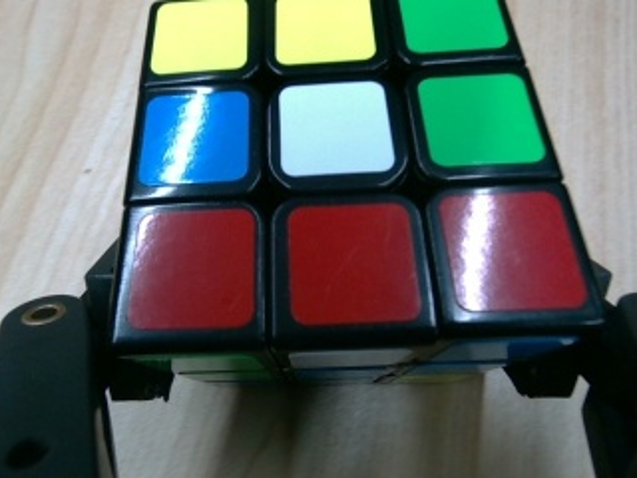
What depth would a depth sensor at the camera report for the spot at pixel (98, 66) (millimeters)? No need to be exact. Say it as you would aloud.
one hundred thirty-seven millimetres
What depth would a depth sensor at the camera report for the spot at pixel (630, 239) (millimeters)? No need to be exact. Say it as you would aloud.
one hundred eleven millimetres
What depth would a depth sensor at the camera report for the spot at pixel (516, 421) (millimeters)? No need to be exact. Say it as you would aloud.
ninety-five millimetres
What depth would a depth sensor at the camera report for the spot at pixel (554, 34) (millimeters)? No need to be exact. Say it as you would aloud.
one hundred thirty-nine millimetres
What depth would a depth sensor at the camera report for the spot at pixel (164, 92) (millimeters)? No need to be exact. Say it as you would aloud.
seventy millimetres
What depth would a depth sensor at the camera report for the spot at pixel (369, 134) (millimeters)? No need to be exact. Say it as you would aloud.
sixty-seven millimetres
